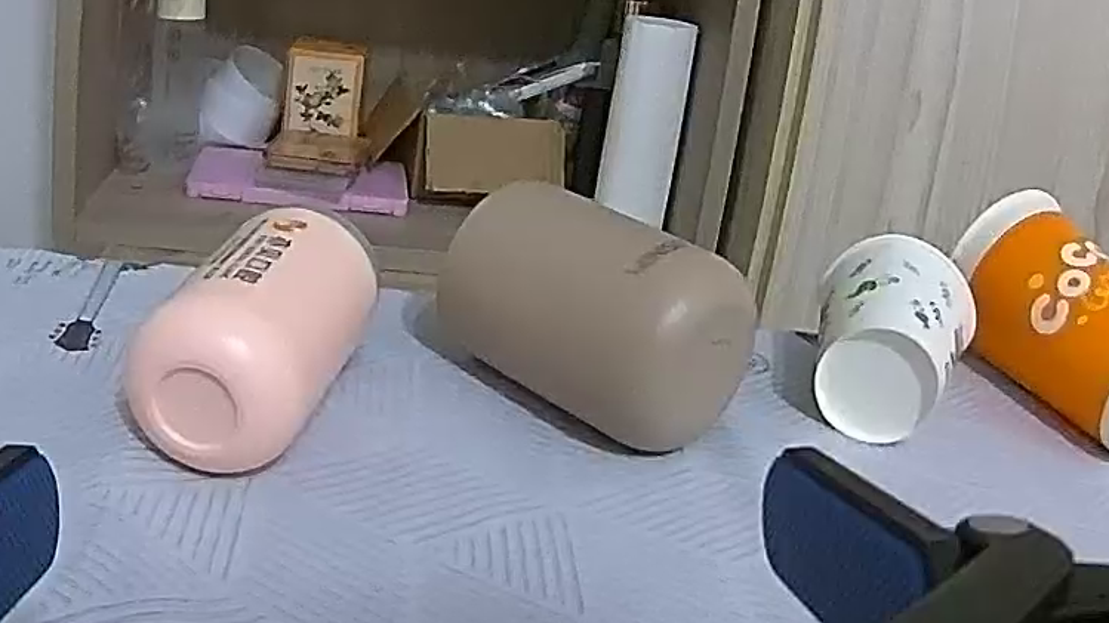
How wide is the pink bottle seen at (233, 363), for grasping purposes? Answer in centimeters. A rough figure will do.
about 6 cm
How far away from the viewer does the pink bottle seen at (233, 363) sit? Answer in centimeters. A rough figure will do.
about 32 cm
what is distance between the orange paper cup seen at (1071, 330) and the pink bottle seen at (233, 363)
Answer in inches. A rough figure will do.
about 14 in
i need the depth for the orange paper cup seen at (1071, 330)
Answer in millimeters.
about 419 mm
